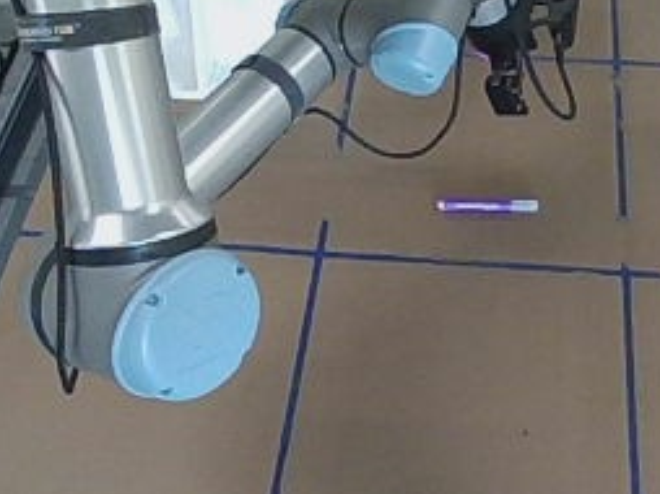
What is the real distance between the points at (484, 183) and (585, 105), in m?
0.208
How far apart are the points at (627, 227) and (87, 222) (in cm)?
78.2
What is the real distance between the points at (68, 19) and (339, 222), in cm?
67.4
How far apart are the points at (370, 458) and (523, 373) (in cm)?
21.2
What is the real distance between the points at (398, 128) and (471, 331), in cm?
36.1
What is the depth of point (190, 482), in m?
1.070
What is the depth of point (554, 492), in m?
1.063
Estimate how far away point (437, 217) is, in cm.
129.1
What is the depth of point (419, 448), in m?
1.094
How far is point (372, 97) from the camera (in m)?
1.423
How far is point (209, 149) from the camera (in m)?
0.877
